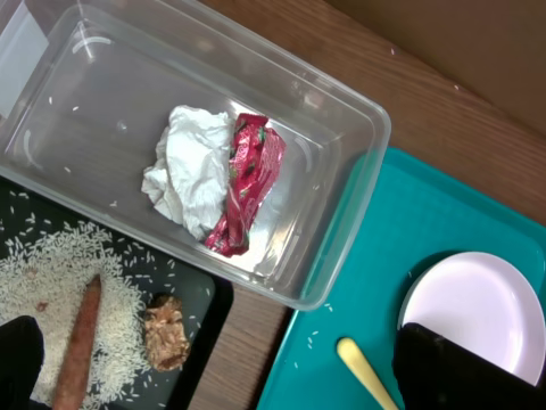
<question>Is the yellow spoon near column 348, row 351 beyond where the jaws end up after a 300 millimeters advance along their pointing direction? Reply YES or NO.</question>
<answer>NO</answer>
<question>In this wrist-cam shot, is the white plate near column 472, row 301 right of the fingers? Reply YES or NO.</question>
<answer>YES</answer>
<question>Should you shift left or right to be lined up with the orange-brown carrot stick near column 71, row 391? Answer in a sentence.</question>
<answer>The side of the gripper that the orange-brown carrot stick near column 71, row 391 is on is the left.</answer>
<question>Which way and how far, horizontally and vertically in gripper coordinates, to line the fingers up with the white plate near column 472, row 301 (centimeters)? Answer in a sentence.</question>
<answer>Aligning the claw with the white plate near column 472, row 301 in the gripper frame takes 29.2 centimeters right and 21.1 centimeters down.</answer>
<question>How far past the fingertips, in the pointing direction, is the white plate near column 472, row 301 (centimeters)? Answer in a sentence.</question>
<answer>To be level with the white plate near column 472, row 301, the gripper must still advance 26.1 centimeters.</answer>
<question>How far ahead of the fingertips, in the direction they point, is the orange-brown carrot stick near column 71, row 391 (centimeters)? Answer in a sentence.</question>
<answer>The approach depth from the fingertips to the orange-brown carrot stick near column 71, row 391 is about 15.0 centimeters.</answer>
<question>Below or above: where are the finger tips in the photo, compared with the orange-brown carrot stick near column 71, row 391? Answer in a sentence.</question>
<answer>In the photo, the finger tips are above the orange-brown carrot stick near column 71, row 391.</answer>
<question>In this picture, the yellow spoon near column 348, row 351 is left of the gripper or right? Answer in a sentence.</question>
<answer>The lateral correction needed for the yellow spoon near column 348, row 351 is to the right.</answer>
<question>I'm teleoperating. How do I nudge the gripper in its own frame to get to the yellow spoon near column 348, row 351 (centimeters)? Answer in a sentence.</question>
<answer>Measured from the fingertips in gripper coordinates, the yellow spoon near column 348, row 351 lies 13.7 centimeters right, 23.8 centimeters down and 21.3 centimeters forward.</answer>
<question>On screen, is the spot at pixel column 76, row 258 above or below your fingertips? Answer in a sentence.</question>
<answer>In the image, the spot at pixel column 76, row 258 is above the fingertips.</answer>
